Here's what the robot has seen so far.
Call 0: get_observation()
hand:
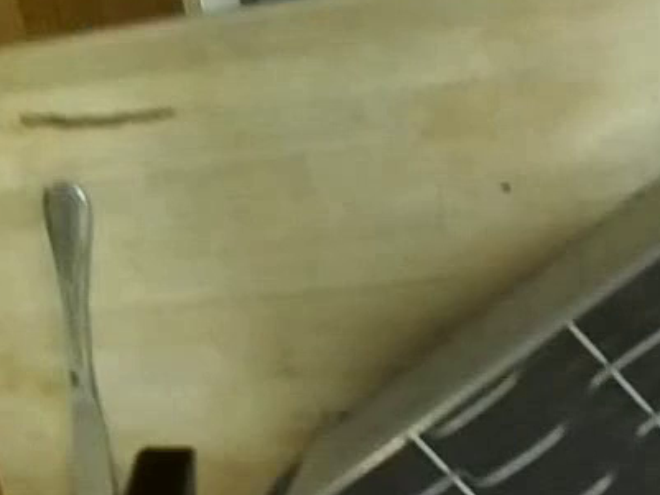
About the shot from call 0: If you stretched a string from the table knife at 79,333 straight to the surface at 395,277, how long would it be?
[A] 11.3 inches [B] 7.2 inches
[B] 7.2 inches
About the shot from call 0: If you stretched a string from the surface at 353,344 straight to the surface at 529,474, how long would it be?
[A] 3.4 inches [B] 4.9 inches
[B] 4.9 inches
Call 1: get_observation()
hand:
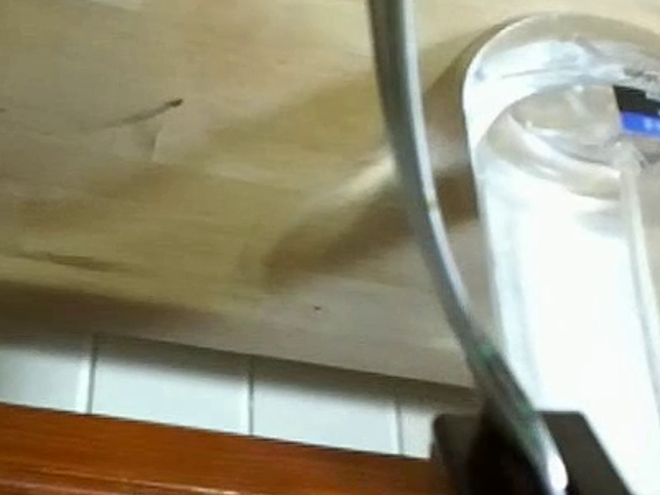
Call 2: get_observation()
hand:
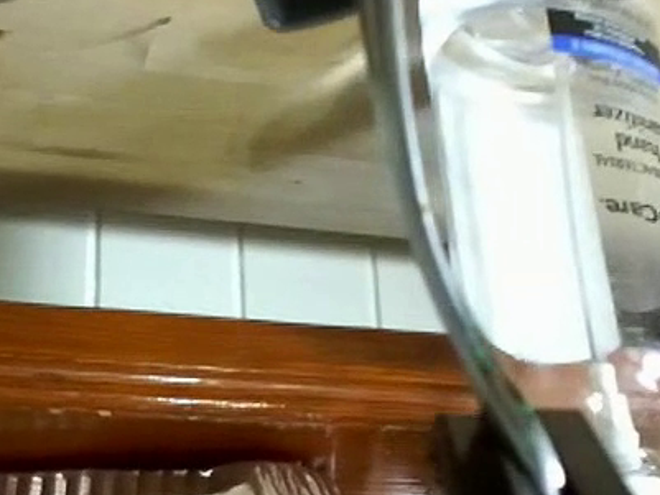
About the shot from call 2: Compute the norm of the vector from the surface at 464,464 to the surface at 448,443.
0.3 inches
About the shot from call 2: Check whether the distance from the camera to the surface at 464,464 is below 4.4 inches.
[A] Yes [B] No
[B] No
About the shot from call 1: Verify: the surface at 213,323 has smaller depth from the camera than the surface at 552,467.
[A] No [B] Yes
[A] No
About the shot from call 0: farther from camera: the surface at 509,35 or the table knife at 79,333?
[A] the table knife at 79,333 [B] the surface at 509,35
[A] the table knife at 79,333
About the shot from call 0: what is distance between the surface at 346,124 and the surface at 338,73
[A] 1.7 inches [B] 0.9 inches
[B] 0.9 inches
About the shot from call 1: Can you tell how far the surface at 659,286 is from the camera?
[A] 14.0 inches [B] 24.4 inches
[A] 14.0 inches
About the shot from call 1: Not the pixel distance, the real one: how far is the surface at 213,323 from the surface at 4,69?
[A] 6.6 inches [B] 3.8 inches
[A] 6.6 inches
